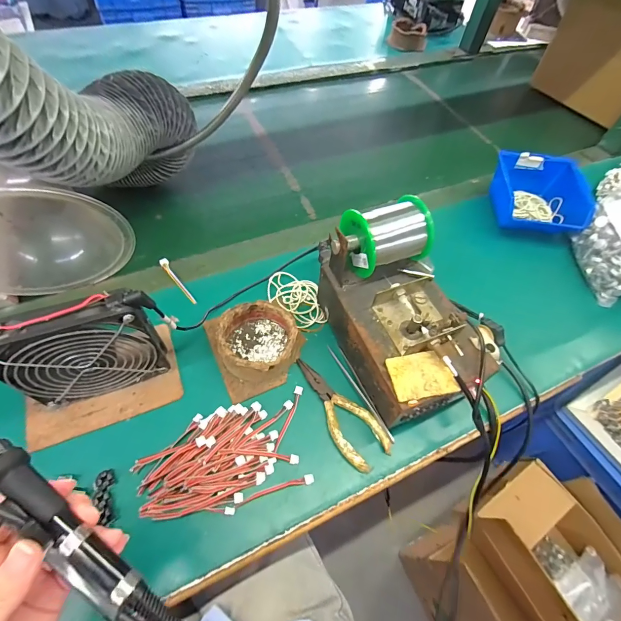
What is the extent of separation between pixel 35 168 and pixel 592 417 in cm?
105.7

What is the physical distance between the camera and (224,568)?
29.0cm

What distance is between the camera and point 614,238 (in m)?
0.468

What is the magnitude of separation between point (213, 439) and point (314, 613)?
246mm

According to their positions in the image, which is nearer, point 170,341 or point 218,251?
point 170,341

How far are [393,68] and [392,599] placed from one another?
1303 millimetres

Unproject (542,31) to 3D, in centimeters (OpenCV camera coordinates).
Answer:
(64.8, -77.7, 96.7)

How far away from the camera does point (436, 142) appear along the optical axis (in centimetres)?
68.2

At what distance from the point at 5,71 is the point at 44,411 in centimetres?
29.0

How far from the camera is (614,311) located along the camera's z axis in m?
0.495

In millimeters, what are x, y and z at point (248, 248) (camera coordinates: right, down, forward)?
(-89, -89, 494)

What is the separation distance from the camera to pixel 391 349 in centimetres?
33.4

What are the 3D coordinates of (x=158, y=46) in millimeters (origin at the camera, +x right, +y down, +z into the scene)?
(-357, -619, 812)

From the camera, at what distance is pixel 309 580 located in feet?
1.359

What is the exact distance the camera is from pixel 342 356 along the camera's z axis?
0.401 metres

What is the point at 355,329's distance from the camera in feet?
1.152

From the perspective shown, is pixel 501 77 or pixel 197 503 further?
pixel 501 77

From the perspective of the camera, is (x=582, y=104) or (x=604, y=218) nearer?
(x=604, y=218)

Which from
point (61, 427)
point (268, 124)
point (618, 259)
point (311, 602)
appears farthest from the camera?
point (268, 124)

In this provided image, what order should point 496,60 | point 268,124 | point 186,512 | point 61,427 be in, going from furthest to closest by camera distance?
point 496,60 > point 268,124 > point 61,427 > point 186,512

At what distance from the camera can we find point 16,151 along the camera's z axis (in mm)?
276

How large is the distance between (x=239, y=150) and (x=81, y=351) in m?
0.437

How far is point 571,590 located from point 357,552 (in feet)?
1.600
